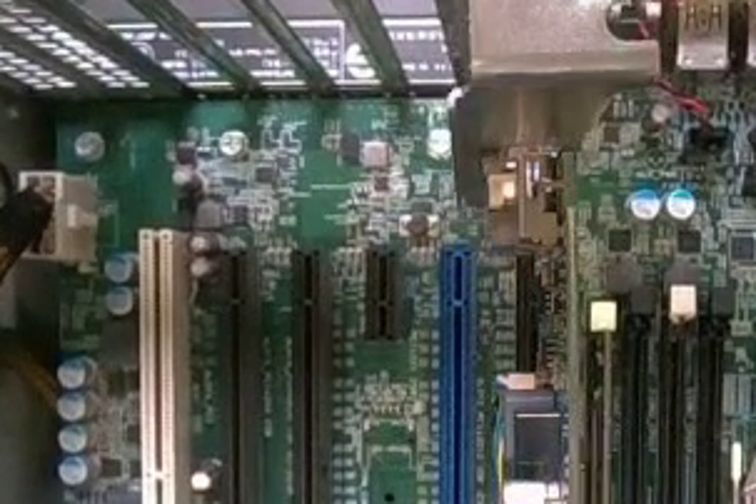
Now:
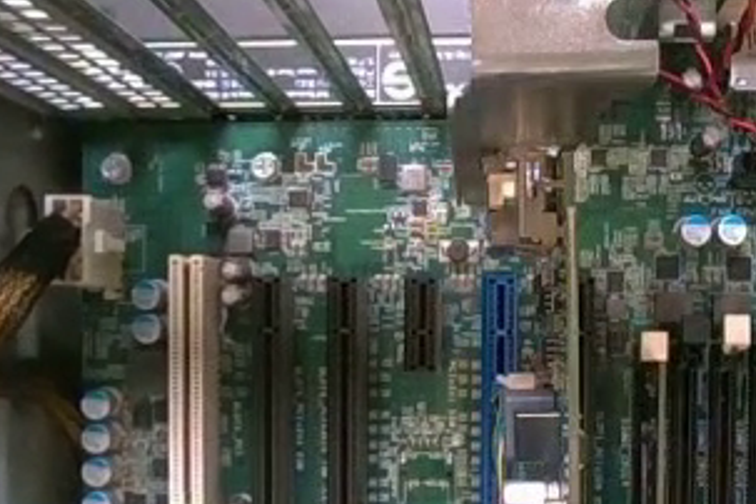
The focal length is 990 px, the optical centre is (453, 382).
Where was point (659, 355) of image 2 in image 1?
[608, 324]
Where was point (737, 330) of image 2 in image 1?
[683, 300]
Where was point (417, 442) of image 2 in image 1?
[380, 410]
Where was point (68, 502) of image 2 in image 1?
[45, 467]
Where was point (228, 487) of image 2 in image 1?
[199, 453]
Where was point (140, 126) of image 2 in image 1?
[112, 105]
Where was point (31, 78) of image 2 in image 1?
[3, 59]
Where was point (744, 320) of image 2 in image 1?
[690, 291]
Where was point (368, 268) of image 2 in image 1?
[330, 241]
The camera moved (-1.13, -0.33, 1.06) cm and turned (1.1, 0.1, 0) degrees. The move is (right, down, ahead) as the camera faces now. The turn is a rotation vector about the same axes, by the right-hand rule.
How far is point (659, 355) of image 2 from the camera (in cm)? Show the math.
Same point in image 1: (608, 324)
Lens distortion: small
With the camera's turn undone = (608, 324) rotated by (-1.1, -0.1, 0) degrees = (606, 343)
Disparity in x = 606 - 659 = -53 px
Pixels from centre = 606 - 453 = 153 px
Depth = (focal length * move right - pixels from centre * move ahead) / disparity = (990 * (-1.13) - 153 * 1.06) / (-53) = (-1118.7 - 162.18) / (-53) = -1280.88 / (-53) = 24.2 cm
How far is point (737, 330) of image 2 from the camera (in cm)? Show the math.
Same point in image 1: (683, 300)
Lens distortion: small
With the camera's turn undone = (683, 300) rotated by (-1.1, -0.1, 0) degrees = (681, 319)
Disparity in x = 681 - 737 = -56 px
Pixels from centre = 681 - 453 = 228 px
Depth = (focal length * move right - pixels from centre * move ahead) / disparity = (990 * (-1.13) - 228 * 1.06) / (-56) = (-1118.7 - 241.68) / (-56) = -1360.38 / (-56) = 24.3 cm
